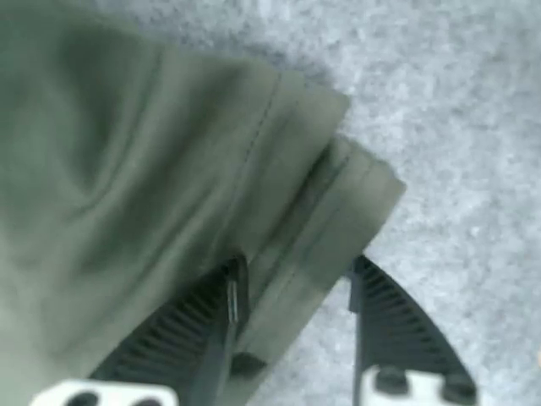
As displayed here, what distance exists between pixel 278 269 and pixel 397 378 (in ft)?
0.159

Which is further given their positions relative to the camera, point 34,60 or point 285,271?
point 285,271

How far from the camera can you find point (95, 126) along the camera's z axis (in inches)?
3.95

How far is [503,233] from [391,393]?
0.240 ft

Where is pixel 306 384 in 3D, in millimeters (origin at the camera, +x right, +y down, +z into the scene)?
(14, 68, 145)

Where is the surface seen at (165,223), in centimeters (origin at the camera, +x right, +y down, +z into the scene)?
(-3.1, 0.6, 11.3)

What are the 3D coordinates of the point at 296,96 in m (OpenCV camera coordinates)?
(0.007, -0.028, 0.098)

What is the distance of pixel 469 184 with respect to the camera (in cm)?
11.3

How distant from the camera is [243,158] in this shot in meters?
0.104

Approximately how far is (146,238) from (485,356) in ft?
0.417

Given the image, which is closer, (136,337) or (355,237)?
(136,337)

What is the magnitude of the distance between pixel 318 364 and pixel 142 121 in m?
0.104

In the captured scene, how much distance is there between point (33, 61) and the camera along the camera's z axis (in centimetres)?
9.4

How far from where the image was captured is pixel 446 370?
79 millimetres

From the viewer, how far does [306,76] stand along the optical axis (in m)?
0.100

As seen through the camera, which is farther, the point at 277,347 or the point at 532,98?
the point at 277,347

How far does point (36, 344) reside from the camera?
129mm

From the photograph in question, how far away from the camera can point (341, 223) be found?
0.362 ft

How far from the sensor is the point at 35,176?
106mm

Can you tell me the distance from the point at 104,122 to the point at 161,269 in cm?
4.6

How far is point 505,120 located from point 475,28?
2.7cm
